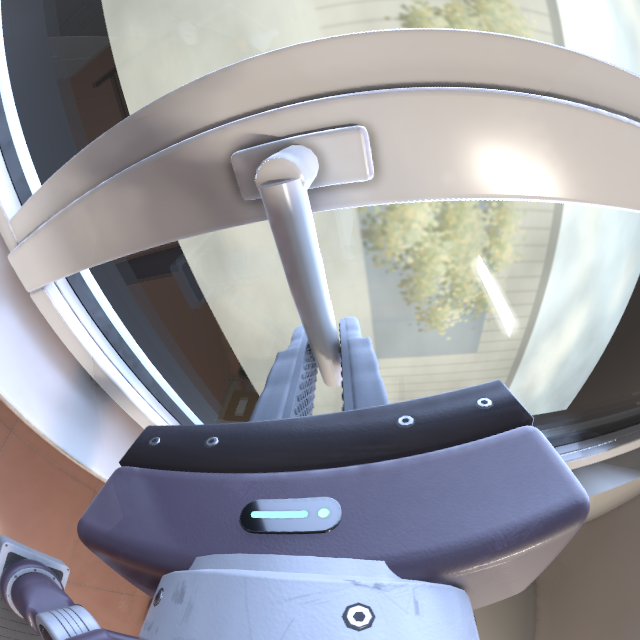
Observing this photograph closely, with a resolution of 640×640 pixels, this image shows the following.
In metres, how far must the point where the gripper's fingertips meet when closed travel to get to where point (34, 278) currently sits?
0.353

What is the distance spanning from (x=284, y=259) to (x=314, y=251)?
0.013 meters

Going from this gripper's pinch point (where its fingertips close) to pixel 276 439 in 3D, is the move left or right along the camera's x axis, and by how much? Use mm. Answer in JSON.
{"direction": "left", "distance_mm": 16}

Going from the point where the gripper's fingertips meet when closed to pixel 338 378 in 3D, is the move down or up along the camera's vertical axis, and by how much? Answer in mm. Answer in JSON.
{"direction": "down", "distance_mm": 23}

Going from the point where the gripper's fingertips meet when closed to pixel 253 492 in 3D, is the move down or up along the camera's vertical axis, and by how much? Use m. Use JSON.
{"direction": "down", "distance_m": 0.023}

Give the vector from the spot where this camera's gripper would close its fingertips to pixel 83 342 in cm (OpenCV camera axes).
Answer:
(-31.7, 1.8, 10.9)

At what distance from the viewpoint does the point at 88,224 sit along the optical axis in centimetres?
17.1

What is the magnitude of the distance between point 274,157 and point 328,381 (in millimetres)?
124

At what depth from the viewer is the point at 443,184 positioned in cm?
12.9

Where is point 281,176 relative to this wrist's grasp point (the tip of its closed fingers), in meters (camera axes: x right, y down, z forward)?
(-0.020, -0.065, -0.087)

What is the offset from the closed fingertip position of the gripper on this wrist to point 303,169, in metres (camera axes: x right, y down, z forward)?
(-0.012, -0.067, -0.088)

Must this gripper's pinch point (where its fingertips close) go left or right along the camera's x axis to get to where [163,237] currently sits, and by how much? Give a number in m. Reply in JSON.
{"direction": "left", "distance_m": 0.112}

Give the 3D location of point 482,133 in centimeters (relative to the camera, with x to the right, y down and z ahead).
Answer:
(8.0, -9.1, 10.7)

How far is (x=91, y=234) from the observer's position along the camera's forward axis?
17.7 cm

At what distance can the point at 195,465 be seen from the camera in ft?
0.201

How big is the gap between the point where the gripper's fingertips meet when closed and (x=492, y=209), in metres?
1.981

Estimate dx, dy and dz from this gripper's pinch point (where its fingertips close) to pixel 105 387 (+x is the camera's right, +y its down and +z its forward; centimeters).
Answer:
(-34.1, 9.4, 17.5)

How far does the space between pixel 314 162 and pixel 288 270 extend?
0.049 m

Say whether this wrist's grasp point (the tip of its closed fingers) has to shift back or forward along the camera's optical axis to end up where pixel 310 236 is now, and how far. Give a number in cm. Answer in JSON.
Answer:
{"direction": "back", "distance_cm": 7.4}

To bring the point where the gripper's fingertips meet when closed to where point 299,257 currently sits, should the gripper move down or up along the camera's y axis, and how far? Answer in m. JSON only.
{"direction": "up", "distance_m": 0.037}
